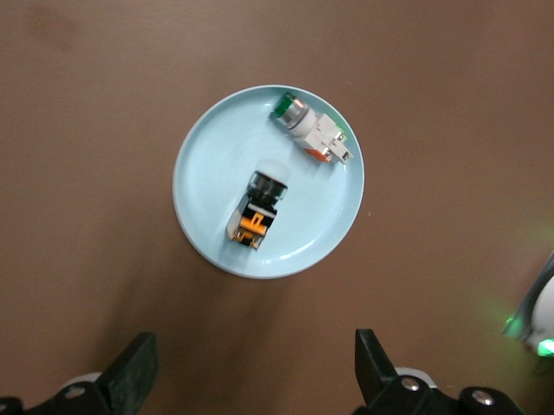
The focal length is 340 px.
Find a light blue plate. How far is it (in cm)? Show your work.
Location: (235, 140)
Edges: (268, 86), (268, 277)
Apparent size = 277 − 86 = 191 px
True size ≈ 18.6 cm
Distance = focal length × true size / apparent size = 340 × 18.6 / 191 = 33.1 cm
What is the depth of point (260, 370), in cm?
39.2
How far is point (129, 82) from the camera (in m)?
0.276
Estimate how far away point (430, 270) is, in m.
0.422
